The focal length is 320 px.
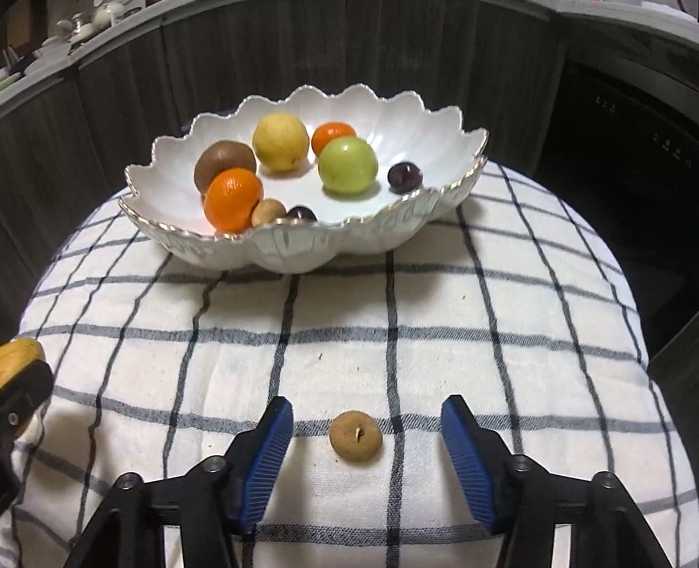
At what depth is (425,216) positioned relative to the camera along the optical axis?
0.531 ft

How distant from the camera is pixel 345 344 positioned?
170 millimetres

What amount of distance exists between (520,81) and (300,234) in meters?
0.802

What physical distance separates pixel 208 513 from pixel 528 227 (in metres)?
0.287

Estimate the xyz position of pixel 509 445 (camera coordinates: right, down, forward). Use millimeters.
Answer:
(77, 76, 124)

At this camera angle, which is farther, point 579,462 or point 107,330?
point 107,330

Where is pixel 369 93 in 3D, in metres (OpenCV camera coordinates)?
(0.019, -0.216, 0.310)

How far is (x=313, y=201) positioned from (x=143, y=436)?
0.688 ft

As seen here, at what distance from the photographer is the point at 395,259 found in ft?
0.705

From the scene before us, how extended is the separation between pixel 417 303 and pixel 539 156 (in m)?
0.788

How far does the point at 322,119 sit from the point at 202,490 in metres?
0.359

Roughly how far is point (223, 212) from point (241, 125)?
17.2cm

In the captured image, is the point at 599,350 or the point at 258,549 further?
the point at 599,350

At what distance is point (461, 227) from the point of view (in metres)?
0.240

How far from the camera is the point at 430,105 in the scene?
687 mm

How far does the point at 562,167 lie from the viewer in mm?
596

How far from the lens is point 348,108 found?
32.0 centimetres

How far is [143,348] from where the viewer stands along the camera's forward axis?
0.551 feet

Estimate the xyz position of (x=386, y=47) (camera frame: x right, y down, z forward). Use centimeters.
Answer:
(7.5, -56.0, 58.8)

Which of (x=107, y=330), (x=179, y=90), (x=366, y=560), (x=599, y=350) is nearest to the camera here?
(x=366, y=560)

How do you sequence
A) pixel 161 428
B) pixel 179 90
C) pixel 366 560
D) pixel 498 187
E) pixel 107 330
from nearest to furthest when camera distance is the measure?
pixel 366 560 < pixel 161 428 < pixel 107 330 < pixel 498 187 < pixel 179 90

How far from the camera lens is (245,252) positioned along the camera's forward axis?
0.487 ft
